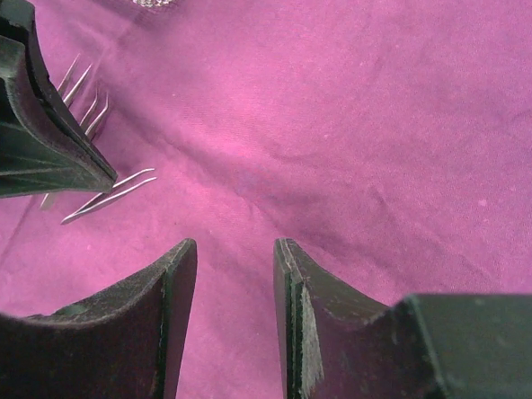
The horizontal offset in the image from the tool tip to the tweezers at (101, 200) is 113 millimetres left.
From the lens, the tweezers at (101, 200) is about 285 millimetres away.
